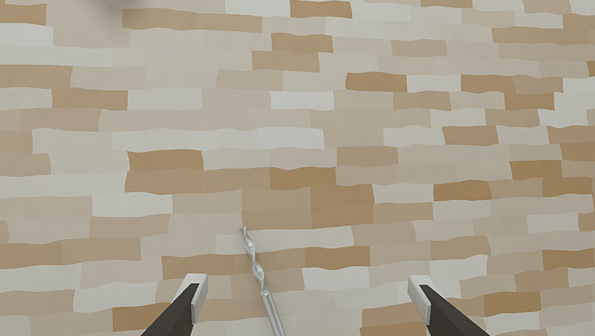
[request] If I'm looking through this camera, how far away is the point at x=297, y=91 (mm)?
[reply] Maybe 220 millimeters.
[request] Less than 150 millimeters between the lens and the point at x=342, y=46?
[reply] no
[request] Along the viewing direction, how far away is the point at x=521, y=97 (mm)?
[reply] About 247 millimeters from the camera.
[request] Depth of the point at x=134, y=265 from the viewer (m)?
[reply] Estimated at 0.193 meters.
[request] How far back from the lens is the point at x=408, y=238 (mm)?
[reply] About 221 millimeters from the camera.
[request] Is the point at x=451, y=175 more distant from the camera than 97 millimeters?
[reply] yes
